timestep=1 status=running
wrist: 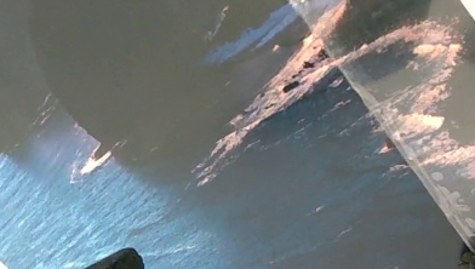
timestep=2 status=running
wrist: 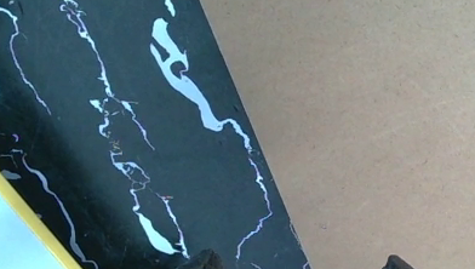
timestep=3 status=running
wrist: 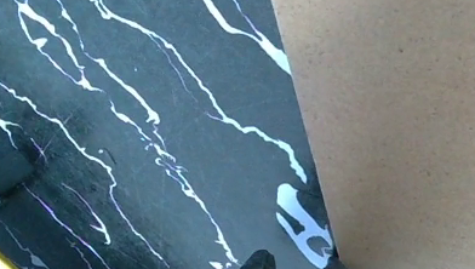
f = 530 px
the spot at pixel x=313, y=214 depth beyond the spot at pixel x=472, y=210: 3 cm
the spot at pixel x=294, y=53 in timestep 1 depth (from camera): 13 cm
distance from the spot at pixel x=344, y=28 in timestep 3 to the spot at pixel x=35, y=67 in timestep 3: 10 cm
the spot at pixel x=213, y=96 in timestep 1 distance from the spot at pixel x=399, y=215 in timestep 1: 6 cm
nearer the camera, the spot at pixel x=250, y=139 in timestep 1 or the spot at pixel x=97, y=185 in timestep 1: the spot at pixel x=250, y=139 in timestep 1
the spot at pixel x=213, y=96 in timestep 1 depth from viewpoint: 15 cm
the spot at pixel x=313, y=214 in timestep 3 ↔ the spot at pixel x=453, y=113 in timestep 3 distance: 5 cm
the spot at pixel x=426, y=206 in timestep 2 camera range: 23 cm
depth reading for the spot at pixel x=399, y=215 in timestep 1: 14 cm
